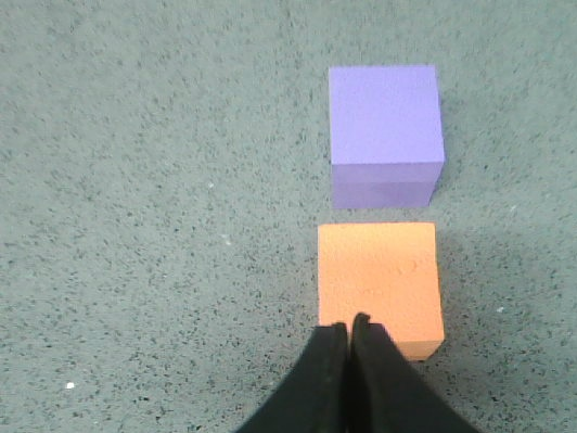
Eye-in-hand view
the purple cube near 386,138 width, estimated	5.9 centimetres
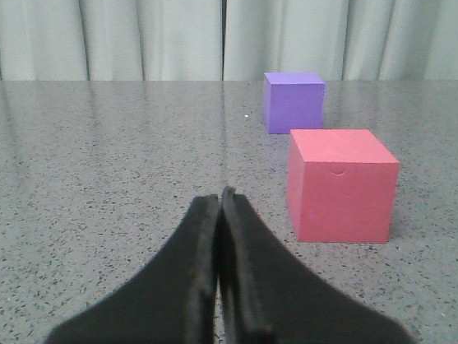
the pink-red cube near 343,171 width, estimated	7.6 centimetres
